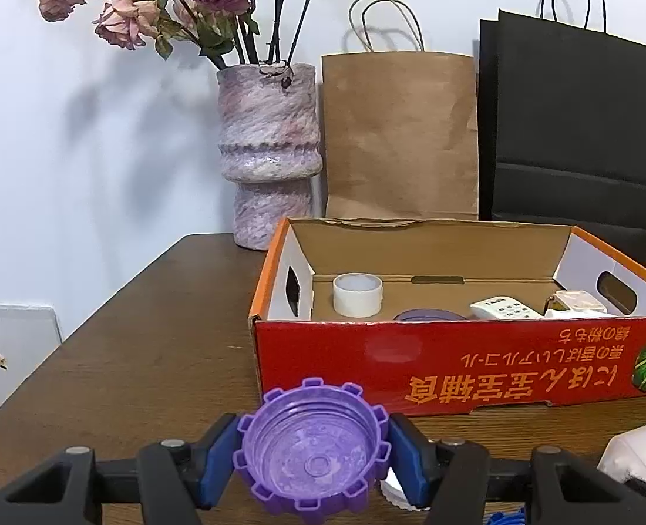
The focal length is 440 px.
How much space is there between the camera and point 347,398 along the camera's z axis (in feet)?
0.471

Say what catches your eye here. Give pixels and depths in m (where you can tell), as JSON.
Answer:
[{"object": "white tape roll", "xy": [356, 294], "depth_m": 0.372}, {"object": "purple notched cap", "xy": [313, 452], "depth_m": 0.133}, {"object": "black paper bag", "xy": [574, 124], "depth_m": 0.464}, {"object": "brown paper bag", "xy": [400, 135], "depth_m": 0.539}, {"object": "red cardboard box", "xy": [475, 369], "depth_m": 0.237}, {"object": "purple lid", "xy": [427, 315]}]

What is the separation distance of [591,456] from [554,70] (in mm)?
446

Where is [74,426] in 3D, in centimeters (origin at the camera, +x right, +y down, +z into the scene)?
(-16.4, 10.3, 24.0)

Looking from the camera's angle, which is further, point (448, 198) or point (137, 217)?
point (137, 217)

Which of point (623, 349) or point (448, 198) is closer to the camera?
point (623, 349)

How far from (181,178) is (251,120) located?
0.707 ft

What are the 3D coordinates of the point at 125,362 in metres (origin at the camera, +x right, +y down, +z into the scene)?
(-0.156, 0.076, 0.315)

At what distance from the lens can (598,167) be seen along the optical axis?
47.4cm

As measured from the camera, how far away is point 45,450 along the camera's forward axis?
8.49 inches

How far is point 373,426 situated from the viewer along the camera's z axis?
13.3 cm

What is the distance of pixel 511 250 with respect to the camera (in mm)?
445

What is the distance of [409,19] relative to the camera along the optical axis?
0.541 m

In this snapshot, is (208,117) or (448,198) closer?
(448,198)

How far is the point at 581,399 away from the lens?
0.823 ft

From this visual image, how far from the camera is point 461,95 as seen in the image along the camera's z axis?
519 mm

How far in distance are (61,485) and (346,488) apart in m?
0.077

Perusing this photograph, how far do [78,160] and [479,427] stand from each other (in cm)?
71.6
